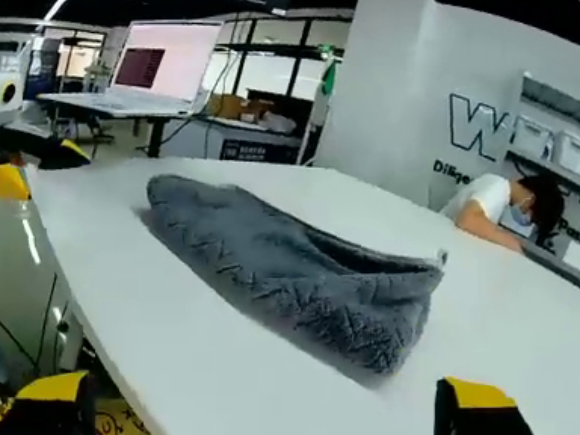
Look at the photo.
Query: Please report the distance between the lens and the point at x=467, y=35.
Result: 226 centimeters
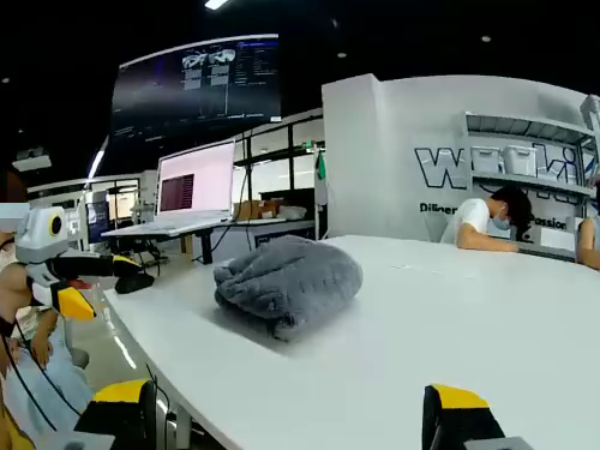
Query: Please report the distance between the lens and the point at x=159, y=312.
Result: 35 centimeters
